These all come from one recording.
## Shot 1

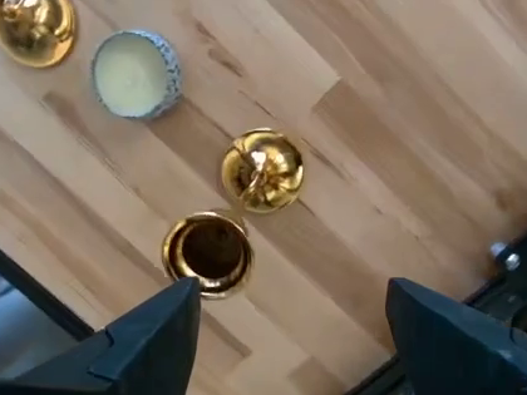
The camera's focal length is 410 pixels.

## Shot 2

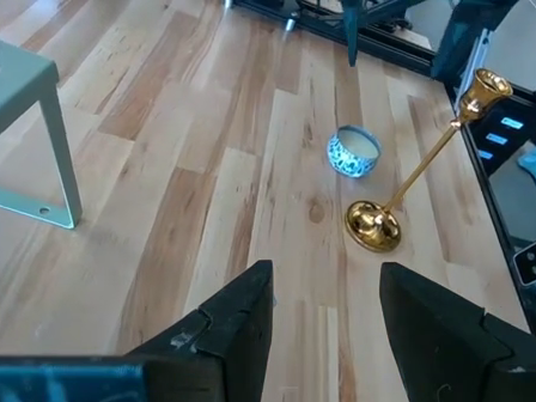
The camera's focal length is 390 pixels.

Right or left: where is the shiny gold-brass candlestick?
right
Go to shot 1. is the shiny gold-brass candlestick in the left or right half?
left
